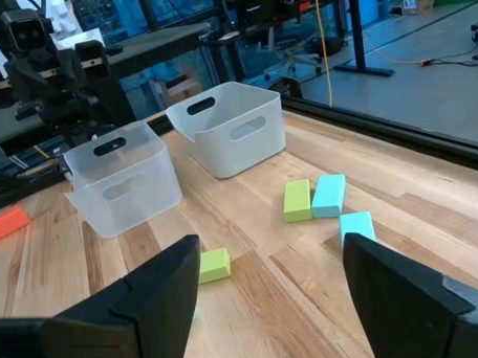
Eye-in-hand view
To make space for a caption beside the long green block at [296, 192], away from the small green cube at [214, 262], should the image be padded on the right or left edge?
Right.

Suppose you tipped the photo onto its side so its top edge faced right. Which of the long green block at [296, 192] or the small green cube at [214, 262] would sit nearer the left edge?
The small green cube.

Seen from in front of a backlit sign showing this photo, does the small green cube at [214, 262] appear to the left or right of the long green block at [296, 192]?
Left.

